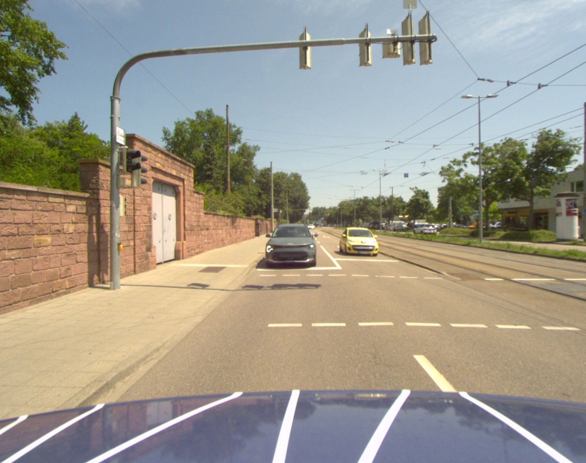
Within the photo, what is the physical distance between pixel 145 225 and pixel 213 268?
281 centimetres

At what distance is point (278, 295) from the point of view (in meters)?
7.58

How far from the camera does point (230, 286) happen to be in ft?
28.9

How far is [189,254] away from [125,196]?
5.00 m

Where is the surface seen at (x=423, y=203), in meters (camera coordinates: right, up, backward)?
(25.18, 5.47, -62.60)

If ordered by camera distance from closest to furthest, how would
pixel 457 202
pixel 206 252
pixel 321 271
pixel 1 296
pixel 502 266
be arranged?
pixel 1 296 < pixel 321 271 < pixel 502 266 < pixel 206 252 < pixel 457 202

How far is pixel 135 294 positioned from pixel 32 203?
2715 millimetres

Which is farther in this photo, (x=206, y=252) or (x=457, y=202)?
(x=457, y=202)

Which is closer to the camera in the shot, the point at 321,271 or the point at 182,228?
the point at 321,271

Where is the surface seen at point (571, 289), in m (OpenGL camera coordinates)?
(7.14, -1.47, -8.30)

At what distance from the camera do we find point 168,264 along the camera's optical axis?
1228 cm

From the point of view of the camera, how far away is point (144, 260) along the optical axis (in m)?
9.70

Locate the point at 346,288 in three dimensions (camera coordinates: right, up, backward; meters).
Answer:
(1.34, -1.44, -8.18)

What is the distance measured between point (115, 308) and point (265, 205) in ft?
181

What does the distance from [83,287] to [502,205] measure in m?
53.2

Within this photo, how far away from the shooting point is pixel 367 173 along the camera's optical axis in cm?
2555

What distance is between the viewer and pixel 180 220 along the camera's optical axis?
12.8 m

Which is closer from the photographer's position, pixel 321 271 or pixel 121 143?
pixel 121 143

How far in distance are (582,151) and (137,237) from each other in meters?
36.7

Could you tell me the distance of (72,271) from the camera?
691 cm

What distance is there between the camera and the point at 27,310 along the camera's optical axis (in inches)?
227

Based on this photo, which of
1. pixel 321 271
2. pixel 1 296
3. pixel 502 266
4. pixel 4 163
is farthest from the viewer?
pixel 502 266

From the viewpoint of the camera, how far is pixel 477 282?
9384 mm
